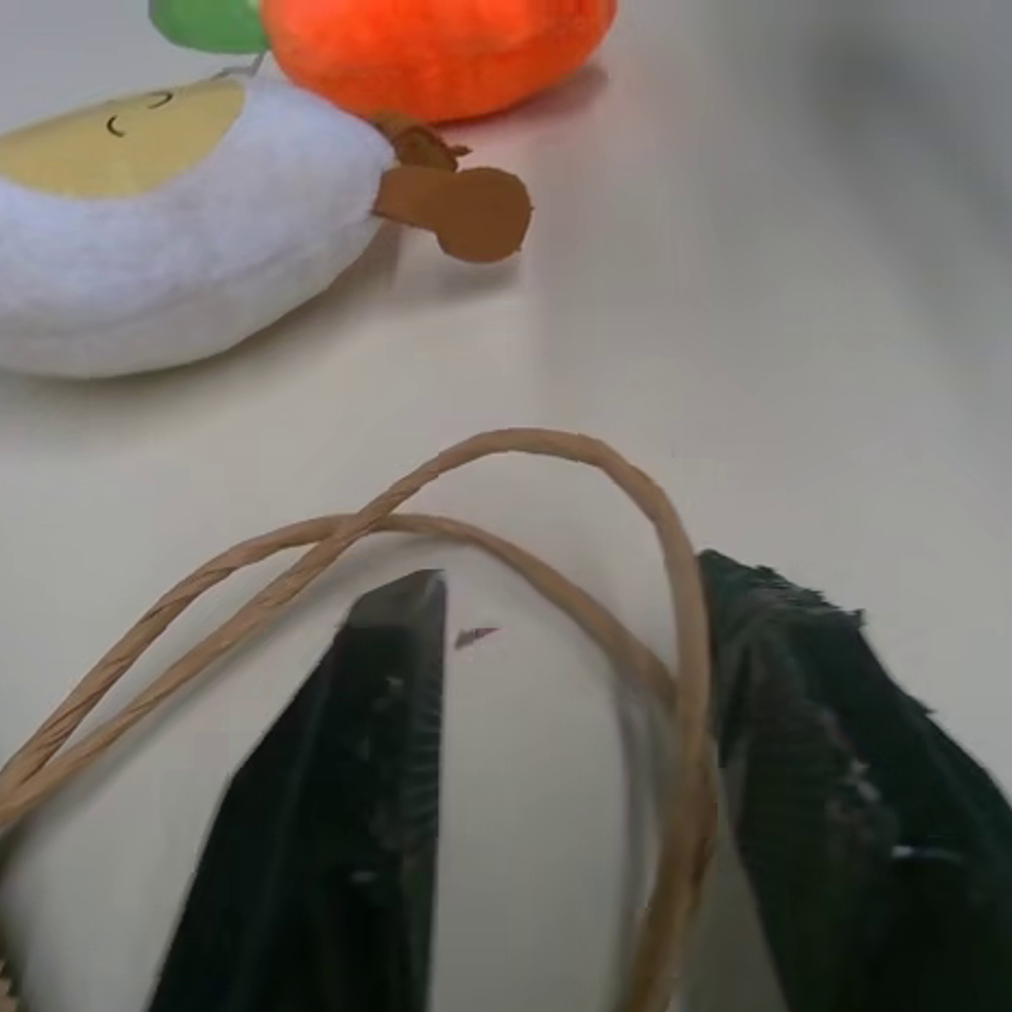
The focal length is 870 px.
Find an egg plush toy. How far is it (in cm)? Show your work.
Pixel: (127, 234)
Edges: (159, 90), (236, 340)
Span in the image = sqrt((236 - 159)^2 + (340 - 90)^2) = 262 px
Real span: about 4.8 cm
Distance = focal length * real span / span in the image = 870 * 4.8 / 262 = 15.9 cm
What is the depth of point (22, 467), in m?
0.170
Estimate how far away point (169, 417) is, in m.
0.174
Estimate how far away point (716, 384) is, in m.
0.158
